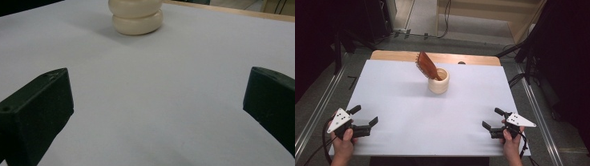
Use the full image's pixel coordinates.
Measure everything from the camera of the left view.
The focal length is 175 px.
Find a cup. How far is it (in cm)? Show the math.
Location: (136, 8)
Edges: (109, 8), (159, 8)
Apparent span = 159 - 109 = 50 px
Physical span ≈ 9.1 cm
Depth = focal length · physical span / apparent span = 175 · 9.1 / 50 = 31.9 cm
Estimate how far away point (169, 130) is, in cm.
15.9
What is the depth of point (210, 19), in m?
0.37
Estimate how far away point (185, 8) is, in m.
0.44
